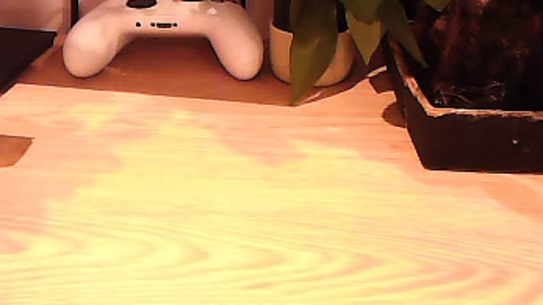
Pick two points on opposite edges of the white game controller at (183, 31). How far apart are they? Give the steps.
Real size ~ 15.1 cm
Edge pixels: (69, 30), (257, 32)
Size in pixels = sqrt((257 - 69)**2 + (32 - 30)**2) = 188 px
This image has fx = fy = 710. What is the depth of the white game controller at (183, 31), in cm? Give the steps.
Depth = focal length * real size / size in pixels = 710 * 15.1 / 188 = 57.0 cm
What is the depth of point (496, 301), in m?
0.344
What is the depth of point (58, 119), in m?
0.514
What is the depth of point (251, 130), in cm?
49.7
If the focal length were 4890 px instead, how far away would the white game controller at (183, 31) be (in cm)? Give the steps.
Depth = focal length * real size / size in pixels = 4890 * 15.1 / 188 = 392.8 cm
